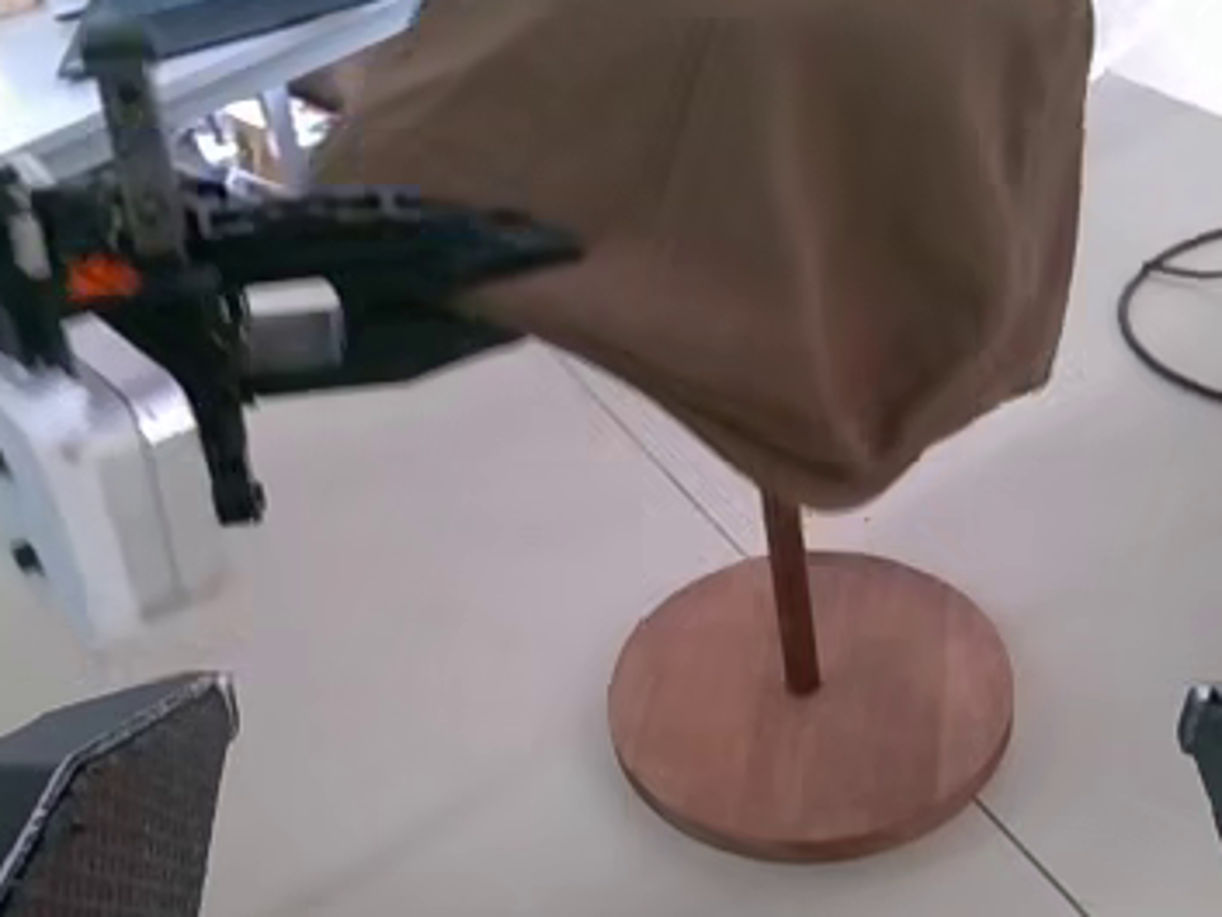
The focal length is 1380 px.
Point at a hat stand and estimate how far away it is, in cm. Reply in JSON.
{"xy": [814, 706], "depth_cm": 48.0}
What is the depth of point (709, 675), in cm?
50.0
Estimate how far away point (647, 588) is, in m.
0.556
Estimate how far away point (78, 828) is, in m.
0.073
